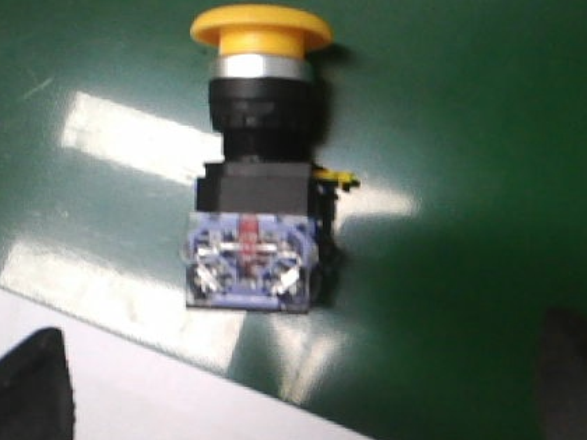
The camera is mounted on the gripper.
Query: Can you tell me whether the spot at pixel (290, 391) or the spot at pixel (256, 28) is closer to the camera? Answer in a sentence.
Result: Between the spot at pixel (290, 391) and the spot at pixel (256, 28), the one closer to the camera is the spot at pixel (256, 28).
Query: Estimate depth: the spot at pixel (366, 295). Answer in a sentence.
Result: The distance from the camera to the spot at pixel (366, 295) comes out to 19.7 cm.
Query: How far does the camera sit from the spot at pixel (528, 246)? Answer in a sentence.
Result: The camera is separated from the spot at pixel (528, 246) by 19.1 cm.
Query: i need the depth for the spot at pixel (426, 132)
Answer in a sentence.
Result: The depth at the spot at pixel (426, 132) is 19.6 cm.
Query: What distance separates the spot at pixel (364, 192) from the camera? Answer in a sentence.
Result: From the look of it, the spot at pixel (364, 192) is 19.8 cm from the camera.
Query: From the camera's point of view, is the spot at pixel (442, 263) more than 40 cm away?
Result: no
